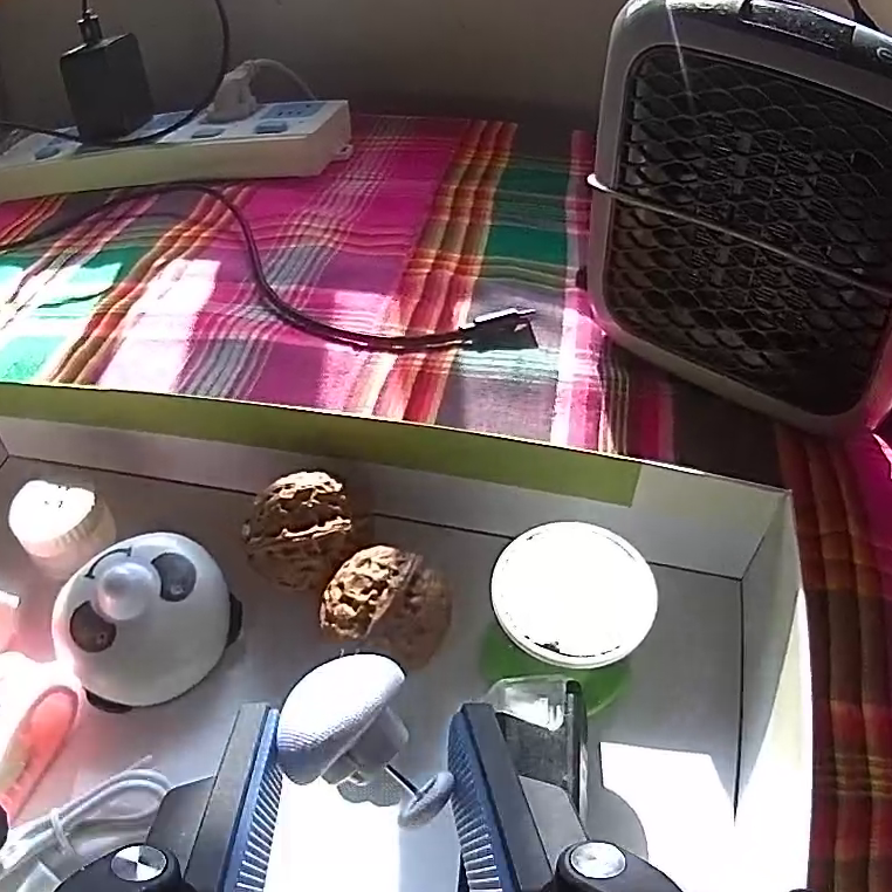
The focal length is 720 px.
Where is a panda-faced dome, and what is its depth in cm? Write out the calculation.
Pixel: (144, 621)
Endpoints: (71, 662), (225, 577)
Apparent span = √((225 − 71)² + (662 − 577)²) = 176 px
Physical span ≈ 4.3 cm
Distance from the camera = focal length × physical span / apparent span = 720 × 4.3 / 176 = 17.6 cm
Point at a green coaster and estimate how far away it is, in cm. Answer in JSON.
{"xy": [575, 597], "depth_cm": 14.0}
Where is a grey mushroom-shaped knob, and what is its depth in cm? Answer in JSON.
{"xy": [341, 708], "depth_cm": 11.0}
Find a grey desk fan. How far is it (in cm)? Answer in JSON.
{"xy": [774, 217], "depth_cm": 16.3}
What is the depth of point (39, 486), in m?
0.193
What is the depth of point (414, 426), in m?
0.172
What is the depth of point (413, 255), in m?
0.295
